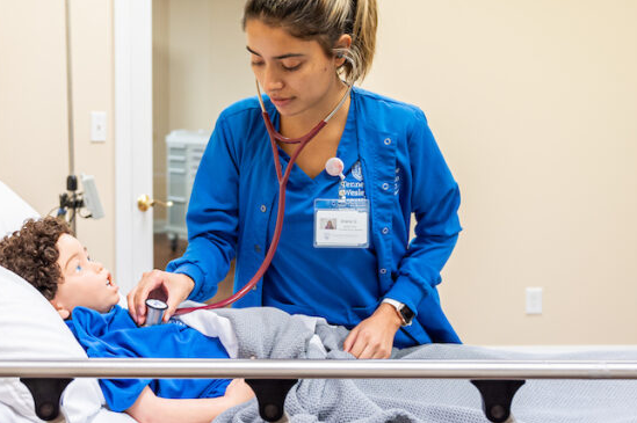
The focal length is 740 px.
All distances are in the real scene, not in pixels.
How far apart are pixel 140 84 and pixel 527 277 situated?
6.41ft

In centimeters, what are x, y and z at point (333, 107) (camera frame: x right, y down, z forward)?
(3, -21, 144)

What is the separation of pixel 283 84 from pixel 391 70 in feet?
6.69

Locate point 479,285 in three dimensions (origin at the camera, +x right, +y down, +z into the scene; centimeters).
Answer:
(73, 33, 346)

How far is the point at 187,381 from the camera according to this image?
110 cm

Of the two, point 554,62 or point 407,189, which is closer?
point 407,189

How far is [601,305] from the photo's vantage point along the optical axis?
11.6 feet

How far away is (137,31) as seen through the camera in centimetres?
267

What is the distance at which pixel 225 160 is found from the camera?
4.92ft

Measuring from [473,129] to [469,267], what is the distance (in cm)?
63

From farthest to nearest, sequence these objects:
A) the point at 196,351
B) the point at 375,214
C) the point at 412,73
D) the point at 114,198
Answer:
1. the point at 412,73
2. the point at 114,198
3. the point at 375,214
4. the point at 196,351

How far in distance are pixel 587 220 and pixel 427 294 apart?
2315 millimetres

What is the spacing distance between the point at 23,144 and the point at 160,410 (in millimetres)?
1827

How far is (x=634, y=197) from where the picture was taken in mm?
3504

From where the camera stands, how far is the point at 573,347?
3.52m

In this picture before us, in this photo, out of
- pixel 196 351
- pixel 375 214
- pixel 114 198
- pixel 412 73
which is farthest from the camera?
pixel 412 73

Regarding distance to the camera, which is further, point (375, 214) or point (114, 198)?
point (114, 198)

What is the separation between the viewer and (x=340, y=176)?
1408 millimetres

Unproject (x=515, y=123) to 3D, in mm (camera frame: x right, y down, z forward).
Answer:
(888, -403, 3393)

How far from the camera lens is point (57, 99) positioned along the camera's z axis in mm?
2567

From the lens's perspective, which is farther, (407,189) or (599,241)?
(599,241)

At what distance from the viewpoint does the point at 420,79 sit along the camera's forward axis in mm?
3323

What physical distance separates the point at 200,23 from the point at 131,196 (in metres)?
0.72
